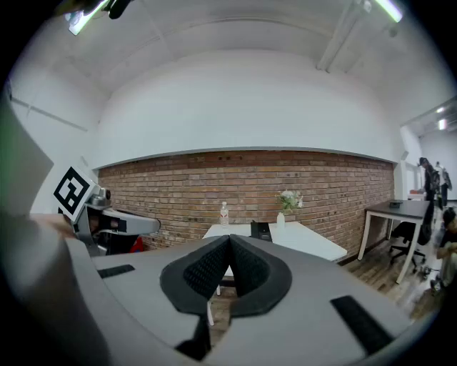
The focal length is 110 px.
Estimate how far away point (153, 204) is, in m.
1.064
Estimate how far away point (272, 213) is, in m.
0.942
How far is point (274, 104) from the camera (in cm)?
86.3
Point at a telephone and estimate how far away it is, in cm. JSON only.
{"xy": [260, 231], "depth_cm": 62.2}
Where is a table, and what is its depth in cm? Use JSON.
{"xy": [308, 241], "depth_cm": 53.2}
